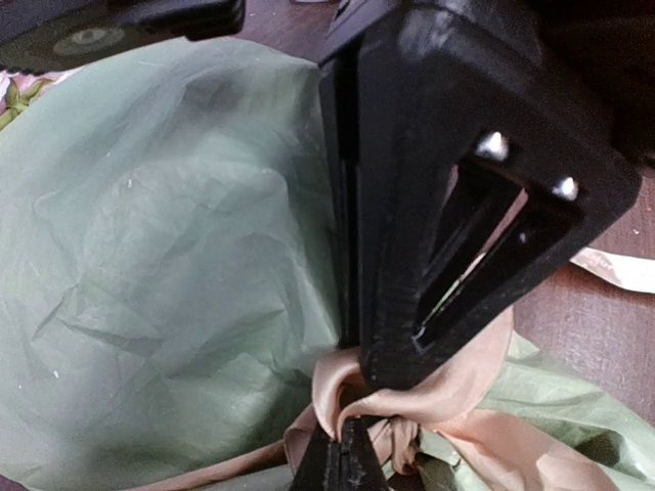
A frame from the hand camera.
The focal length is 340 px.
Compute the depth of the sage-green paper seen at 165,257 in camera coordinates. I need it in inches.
approximately 3.9 inches
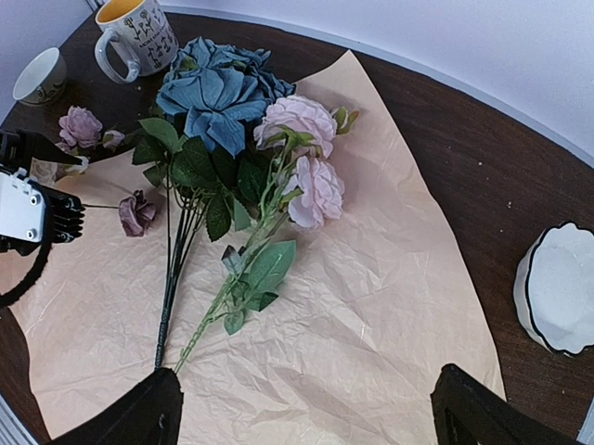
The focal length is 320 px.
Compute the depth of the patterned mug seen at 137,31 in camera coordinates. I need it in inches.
approximately 12.7 inches
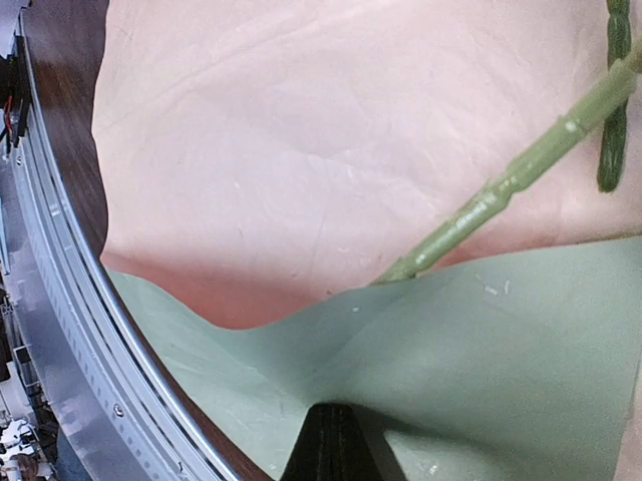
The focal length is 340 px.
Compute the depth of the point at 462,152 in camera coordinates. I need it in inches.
approximately 2.5 inches
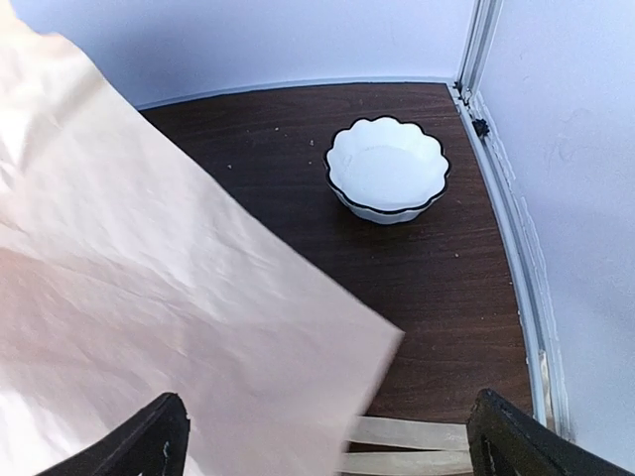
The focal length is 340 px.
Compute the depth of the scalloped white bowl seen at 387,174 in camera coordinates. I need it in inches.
approximately 15.5 inches
